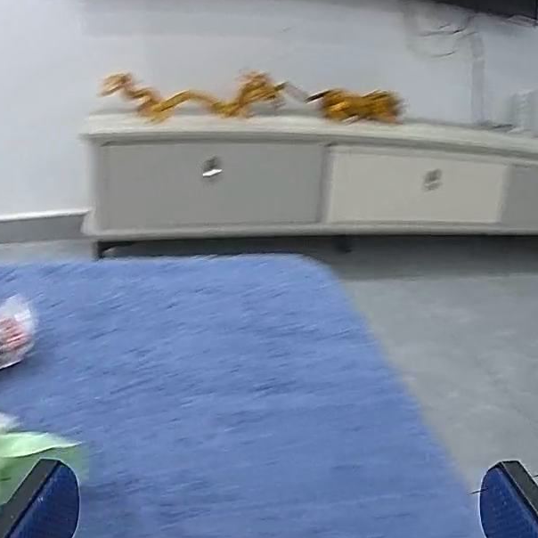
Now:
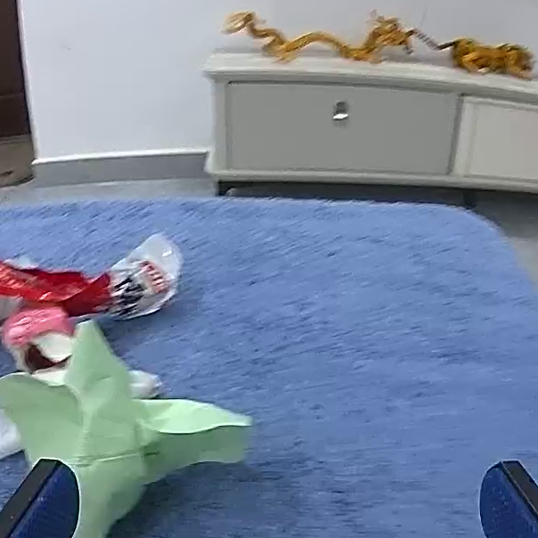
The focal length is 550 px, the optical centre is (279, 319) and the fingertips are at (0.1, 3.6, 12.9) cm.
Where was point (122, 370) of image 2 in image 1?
out of view
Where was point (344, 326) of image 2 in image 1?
[176, 368]
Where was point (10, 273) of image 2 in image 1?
out of view
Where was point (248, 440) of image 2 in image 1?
[89, 466]
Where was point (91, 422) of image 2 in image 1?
out of view
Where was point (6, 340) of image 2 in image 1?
out of view
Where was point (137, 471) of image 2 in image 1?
out of view
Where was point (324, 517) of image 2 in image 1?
[151, 527]
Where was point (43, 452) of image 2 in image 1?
out of view
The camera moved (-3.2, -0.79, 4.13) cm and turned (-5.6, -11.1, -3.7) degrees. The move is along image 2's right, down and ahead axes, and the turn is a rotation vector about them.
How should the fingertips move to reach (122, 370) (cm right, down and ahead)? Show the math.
In image 1: out of view, so can't triangulate
Depth: about 18.1 cm
Right of the camera = (x - centre x) * depth / focal length = (122 - 279) * 18.1 / 550 = -5.2 cm
Down from the camera = (y - centre y) * depth / focal length = (370 - 319) * 18.1 / 550 = 1.7 cm
Offset = (right, down, depth) - fingertips = (-5.2, 1.7, 18.1) - (0.1, 3.6, 12.9) = (-5.3, -1.9, 5.2) cm
Between the fingers? no
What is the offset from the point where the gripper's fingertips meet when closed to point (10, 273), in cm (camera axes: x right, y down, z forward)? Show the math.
In image 1: out of view, so can't triangulate
Depth: about 24.7 cm
Right of the camera: about -13.3 cm
Down from the camera: about -2.2 cm
Offset = (right, down, depth) - fingertips = (-13.3, -2.2, 24.7) - (0.1, 3.6, 12.9) = (-13.4, -5.8, 11.8) cm
Between the fingers? no
